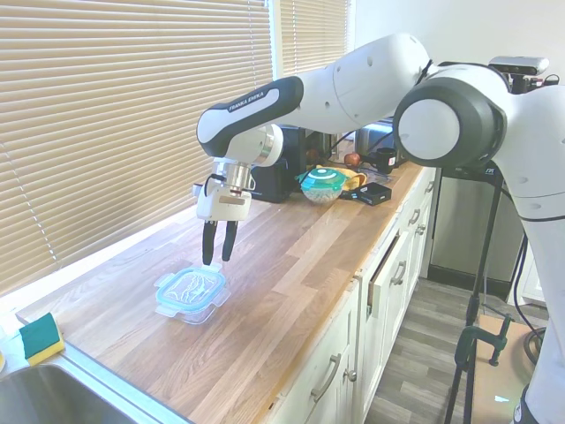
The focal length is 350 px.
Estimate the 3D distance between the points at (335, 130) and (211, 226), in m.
0.34
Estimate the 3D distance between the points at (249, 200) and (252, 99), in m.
0.34
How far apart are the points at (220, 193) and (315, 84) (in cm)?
32.1
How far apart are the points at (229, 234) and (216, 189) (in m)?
0.16
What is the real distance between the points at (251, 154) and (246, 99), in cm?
12.3
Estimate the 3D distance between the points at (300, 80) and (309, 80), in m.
0.01
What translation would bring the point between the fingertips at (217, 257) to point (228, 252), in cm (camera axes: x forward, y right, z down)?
3.6, 1.9, -0.8
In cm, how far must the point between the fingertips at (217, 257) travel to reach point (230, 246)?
4.9
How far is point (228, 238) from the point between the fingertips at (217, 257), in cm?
5.8
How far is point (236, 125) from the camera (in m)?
0.60
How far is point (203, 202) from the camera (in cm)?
71.3
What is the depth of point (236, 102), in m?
0.61
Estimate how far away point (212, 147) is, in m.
0.65
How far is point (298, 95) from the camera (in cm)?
53.2
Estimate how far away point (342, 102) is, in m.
0.51
